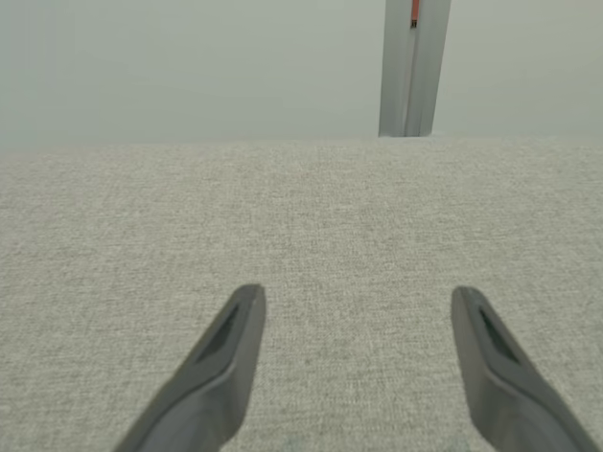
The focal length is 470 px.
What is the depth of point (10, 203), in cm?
24.4
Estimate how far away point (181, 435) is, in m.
0.070
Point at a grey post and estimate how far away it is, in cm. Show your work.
Pixel: (412, 43)
Edge pixels: (384, 39), (445, 43)
Apparent size = √((445 - 384)² + (43 - 39)²) = 61 px
True size ≈ 7.9 cm
Distance from the camera = focal length · true size / apparent size = 470 · 7.9 / 61 = 60.9 cm
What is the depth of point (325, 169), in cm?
27.6
